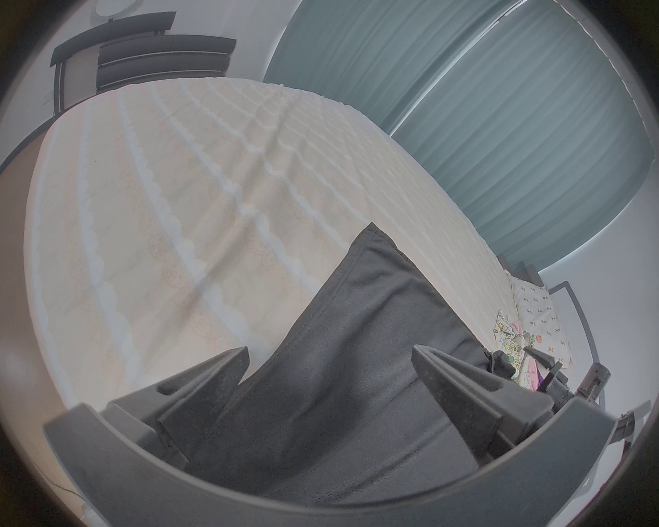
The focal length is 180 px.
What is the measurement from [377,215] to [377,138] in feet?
2.093

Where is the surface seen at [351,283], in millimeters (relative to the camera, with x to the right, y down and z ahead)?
(24, 22, 192)

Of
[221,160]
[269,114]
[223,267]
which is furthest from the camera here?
[269,114]

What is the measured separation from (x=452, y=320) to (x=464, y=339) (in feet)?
0.160

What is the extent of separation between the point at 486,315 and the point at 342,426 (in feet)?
1.700

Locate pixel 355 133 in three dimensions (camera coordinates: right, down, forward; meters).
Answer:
(0.094, -0.466, 0.548)

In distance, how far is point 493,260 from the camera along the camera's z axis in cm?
87.7

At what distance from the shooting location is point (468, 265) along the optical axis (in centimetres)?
48.1

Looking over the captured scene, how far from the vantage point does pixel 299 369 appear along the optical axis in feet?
0.407

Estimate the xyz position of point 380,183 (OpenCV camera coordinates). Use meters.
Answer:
(0.123, -0.193, 0.396)

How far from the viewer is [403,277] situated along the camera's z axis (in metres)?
0.243

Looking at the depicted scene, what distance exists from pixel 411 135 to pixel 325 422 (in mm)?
1637

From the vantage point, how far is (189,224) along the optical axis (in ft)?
0.448

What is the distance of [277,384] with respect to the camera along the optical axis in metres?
0.111

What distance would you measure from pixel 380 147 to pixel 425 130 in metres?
0.871

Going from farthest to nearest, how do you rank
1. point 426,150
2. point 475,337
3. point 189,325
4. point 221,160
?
point 426,150
point 475,337
point 221,160
point 189,325

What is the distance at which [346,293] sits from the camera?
18.2 centimetres

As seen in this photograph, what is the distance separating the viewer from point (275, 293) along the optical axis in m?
0.150

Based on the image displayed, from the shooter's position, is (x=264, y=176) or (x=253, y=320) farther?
(x=264, y=176)

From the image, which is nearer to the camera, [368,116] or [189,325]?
[189,325]

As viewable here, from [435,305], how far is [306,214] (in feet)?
0.789

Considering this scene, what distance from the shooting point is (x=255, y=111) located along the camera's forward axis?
0.301 meters

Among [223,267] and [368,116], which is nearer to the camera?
[223,267]
